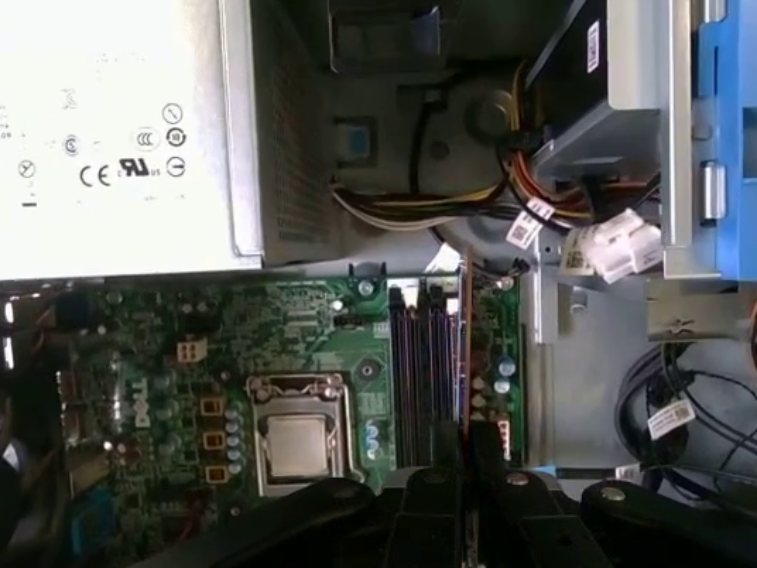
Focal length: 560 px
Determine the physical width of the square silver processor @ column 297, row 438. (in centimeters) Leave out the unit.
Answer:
3.3
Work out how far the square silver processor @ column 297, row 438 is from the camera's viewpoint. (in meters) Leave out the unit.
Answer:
0.292
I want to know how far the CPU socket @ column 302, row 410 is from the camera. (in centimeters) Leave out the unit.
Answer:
29.2
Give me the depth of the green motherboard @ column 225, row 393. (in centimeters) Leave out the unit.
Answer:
29.5
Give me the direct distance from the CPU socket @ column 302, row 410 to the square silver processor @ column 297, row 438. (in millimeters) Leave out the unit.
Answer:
15
